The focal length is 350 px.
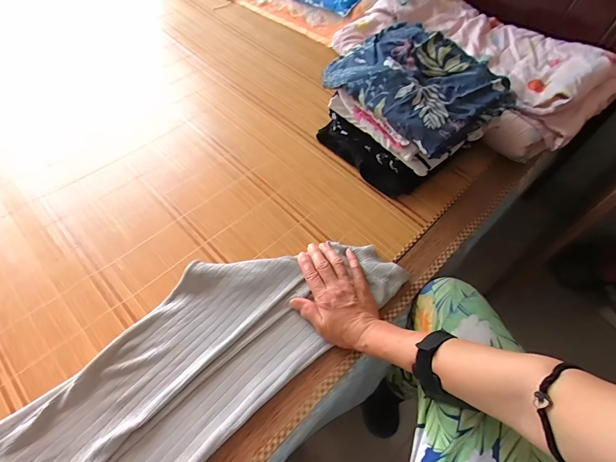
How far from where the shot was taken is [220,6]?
1.011 meters

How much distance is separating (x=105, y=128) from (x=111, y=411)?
0.563 meters

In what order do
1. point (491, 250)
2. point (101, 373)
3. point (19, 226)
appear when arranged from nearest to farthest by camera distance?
point (101, 373) → point (19, 226) → point (491, 250)

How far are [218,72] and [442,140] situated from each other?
579mm

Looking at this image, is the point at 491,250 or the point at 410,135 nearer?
the point at 410,135

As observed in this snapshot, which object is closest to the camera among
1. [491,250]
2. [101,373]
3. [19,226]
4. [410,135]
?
[101,373]

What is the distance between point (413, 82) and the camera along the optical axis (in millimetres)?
553

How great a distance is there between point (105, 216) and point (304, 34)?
70.2 cm

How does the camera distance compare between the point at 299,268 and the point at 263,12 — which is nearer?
the point at 299,268

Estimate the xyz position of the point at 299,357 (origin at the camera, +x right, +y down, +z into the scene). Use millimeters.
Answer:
(-13, 178, 488)

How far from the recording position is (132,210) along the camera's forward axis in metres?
0.612

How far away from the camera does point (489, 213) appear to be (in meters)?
0.629

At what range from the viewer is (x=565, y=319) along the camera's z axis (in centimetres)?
110.5

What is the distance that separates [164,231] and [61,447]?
0.315m

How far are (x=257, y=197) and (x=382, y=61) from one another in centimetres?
31.6

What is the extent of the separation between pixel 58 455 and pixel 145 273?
245 millimetres

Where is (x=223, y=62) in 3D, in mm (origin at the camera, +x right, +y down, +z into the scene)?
(-208, -417, 853)

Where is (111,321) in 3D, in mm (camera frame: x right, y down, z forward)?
(-285, 131, 503)

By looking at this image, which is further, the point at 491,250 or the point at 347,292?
the point at 491,250

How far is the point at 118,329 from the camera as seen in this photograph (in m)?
0.496

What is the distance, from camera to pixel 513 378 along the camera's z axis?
1.012ft

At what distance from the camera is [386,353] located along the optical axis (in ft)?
1.419

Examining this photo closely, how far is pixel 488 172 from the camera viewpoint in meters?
0.663
